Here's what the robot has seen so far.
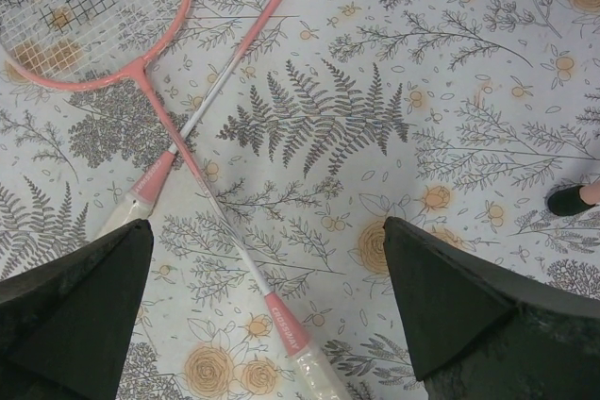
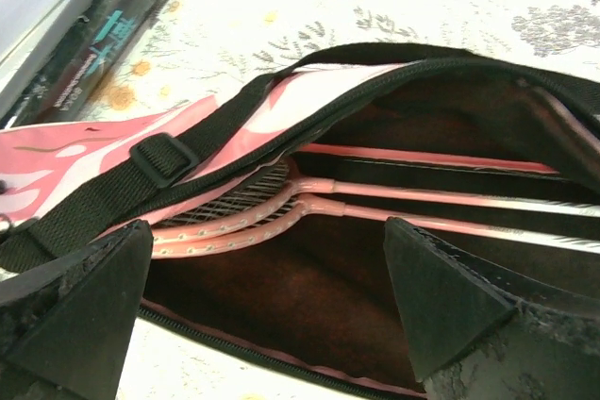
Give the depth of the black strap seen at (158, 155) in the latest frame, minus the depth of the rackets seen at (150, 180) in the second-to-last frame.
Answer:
-16.4 cm.
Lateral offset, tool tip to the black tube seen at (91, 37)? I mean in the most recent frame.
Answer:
17.4 cm left.
